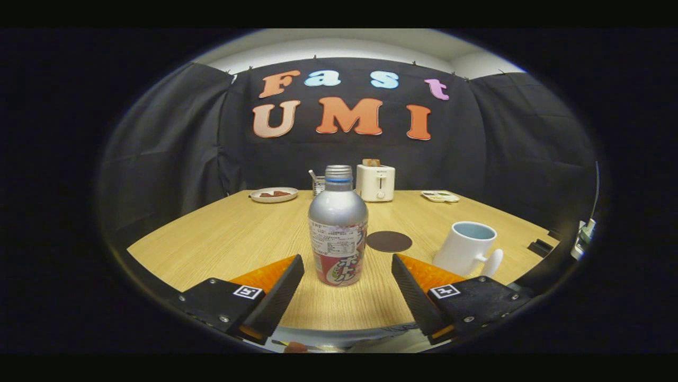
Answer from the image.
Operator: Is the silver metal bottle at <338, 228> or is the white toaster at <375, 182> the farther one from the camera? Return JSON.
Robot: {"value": "white toaster"}
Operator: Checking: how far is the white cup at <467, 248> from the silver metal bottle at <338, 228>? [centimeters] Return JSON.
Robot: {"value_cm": 17}
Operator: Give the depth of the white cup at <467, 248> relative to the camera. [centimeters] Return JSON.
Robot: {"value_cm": 17}
